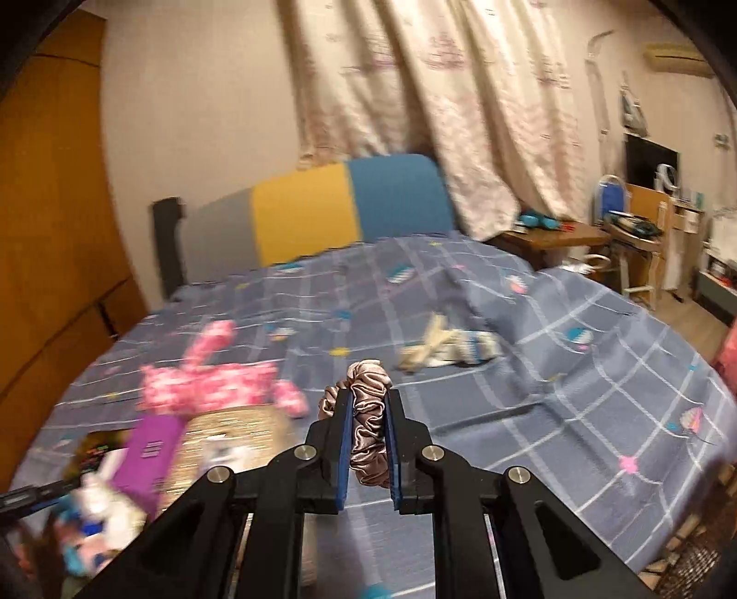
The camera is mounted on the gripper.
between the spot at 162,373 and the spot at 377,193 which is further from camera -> the spot at 377,193
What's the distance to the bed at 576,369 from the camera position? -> 34.4 cm
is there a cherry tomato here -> no
